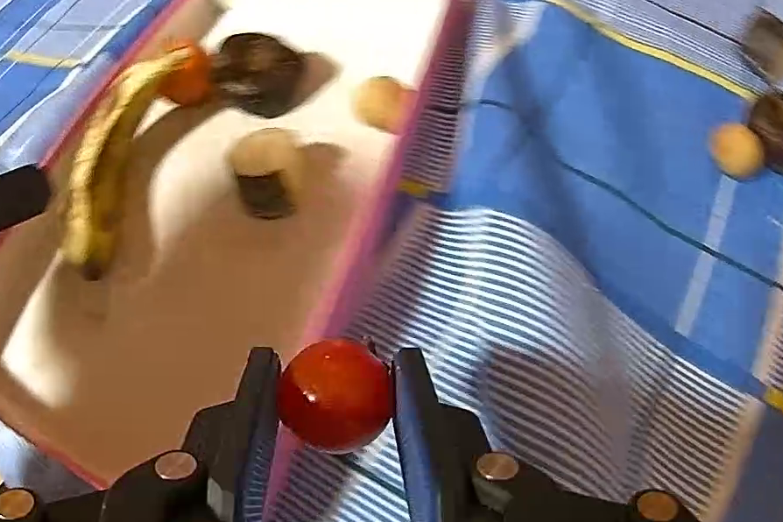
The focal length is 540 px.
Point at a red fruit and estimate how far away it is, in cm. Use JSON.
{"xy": [334, 388], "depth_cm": 11.1}
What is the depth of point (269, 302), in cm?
21.5
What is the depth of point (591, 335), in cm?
15.5
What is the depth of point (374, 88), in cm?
23.9
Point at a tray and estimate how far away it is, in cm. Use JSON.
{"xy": [100, 372], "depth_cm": 21.5}
